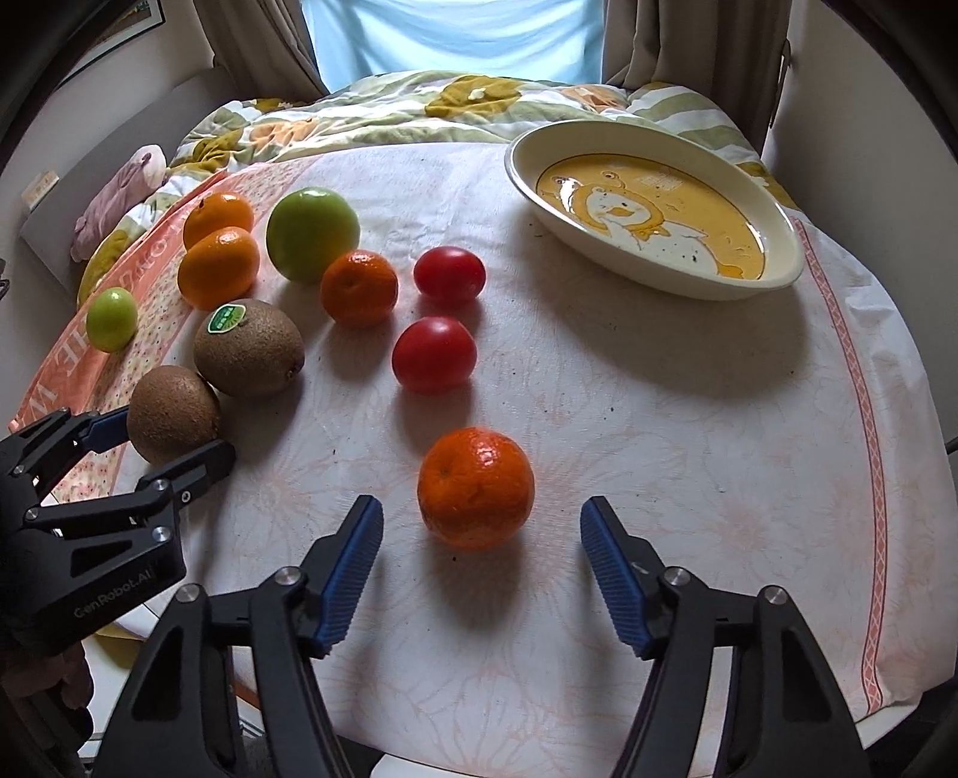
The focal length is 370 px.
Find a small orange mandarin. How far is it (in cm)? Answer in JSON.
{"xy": [477, 485], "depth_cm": 10.0}
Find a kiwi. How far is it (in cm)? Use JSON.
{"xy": [247, 349], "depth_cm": 13.1}
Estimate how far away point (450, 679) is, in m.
0.102
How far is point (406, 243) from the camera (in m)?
0.196
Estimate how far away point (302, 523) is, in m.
0.130
